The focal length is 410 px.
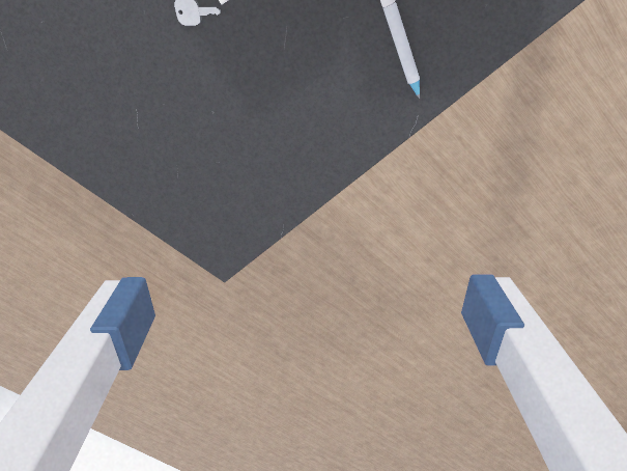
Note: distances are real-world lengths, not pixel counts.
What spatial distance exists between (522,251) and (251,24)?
5.138 feet

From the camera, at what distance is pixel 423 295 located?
1.887 metres

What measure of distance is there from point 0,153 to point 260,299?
4.405 ft

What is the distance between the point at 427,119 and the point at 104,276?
2.287 metres

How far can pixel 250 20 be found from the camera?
350mm

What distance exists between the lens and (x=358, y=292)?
6.418 ft

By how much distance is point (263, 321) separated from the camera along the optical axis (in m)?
2.255

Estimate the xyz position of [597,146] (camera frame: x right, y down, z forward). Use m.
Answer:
(0.908, -0.283, 1.294)

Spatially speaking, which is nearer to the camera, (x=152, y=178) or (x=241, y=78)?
(x=241, y=78)

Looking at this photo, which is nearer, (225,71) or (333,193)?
(225,71)

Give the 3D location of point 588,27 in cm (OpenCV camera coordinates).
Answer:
(74.2, -56.1, 109.0)

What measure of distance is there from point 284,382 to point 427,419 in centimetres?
95.0

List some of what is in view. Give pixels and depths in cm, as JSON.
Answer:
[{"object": "key", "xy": [192, 10], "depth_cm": 35.1}, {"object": "pen", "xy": [400, 39], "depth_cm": 32.9}]

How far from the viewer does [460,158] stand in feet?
4.616

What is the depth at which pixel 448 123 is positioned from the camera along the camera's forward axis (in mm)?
1336

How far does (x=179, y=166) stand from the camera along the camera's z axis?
469mm

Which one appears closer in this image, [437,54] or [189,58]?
[437,54]

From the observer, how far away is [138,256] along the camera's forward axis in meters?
2.090
